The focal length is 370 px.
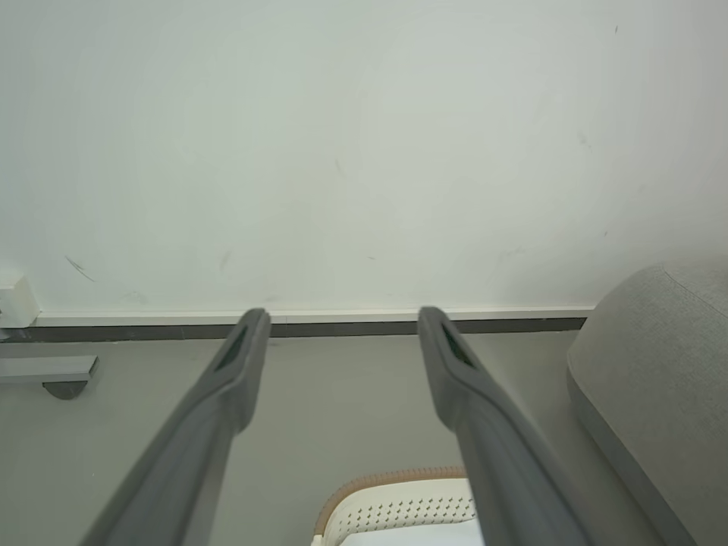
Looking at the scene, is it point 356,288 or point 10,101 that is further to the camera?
point 356,288

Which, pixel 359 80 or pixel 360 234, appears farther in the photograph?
pixel 360 234

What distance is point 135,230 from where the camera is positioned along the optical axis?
24.65 inches

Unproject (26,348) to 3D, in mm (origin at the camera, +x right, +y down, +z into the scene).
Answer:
(-667, 148, 659)

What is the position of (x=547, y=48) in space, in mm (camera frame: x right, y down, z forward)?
(281, -346, 592)

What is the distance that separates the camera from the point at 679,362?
47.9 centimetres

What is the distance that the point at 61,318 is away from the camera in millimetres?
677

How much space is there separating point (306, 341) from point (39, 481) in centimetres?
50.8

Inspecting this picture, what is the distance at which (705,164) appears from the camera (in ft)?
2.467

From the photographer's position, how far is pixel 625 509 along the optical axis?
56.4 cm

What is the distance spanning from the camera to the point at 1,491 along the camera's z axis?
1.521 feet

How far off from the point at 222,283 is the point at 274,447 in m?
0.325

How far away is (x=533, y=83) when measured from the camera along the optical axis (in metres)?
0.616

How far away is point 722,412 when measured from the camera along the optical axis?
0.425 metres

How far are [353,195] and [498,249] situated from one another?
1.080ft

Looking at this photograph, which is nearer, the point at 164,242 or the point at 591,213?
the point at 164,242

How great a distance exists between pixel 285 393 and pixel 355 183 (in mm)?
410

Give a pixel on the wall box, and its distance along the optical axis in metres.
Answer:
(1, 299), 0.595 metres
